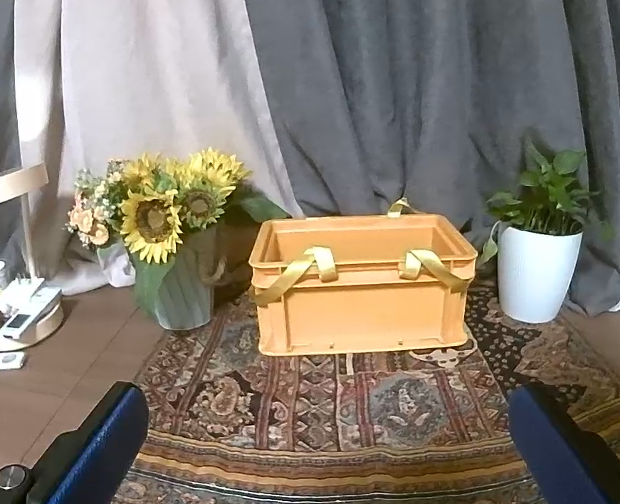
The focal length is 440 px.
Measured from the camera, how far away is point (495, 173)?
738mm

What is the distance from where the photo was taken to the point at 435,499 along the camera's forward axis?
0.35 metres

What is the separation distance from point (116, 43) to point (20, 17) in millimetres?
239

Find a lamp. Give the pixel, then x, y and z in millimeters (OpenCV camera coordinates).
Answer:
(2,189), at (-477, -99, 550)

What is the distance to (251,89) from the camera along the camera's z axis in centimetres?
74.1

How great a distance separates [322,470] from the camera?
15.70 inches

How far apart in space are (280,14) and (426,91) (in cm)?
26.9

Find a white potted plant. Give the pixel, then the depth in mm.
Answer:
(540, 254), 577 mm

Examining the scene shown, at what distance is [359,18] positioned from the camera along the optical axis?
61.4 centimetres

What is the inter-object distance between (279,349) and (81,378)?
0.30m

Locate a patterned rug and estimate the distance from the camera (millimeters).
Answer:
(334,460), 411 millimeters

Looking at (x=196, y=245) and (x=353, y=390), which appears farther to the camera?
(x=196, y=245)

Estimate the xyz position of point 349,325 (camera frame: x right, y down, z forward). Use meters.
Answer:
(0.053, 0.099, 0.582)

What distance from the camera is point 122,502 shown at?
1.159 feet

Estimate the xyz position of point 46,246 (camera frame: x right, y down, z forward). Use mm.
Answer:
(-557, -14, 804)

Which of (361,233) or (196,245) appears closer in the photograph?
(196,245)

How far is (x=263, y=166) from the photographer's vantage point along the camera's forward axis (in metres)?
0.75

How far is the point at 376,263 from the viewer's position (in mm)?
534

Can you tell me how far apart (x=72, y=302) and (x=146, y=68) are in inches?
18.66

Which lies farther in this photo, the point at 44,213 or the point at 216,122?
the point at 44,213

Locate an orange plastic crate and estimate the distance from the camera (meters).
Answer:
[364, 286], 0.555 meters

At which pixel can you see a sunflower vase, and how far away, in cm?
(174, 240), 53.5 cm
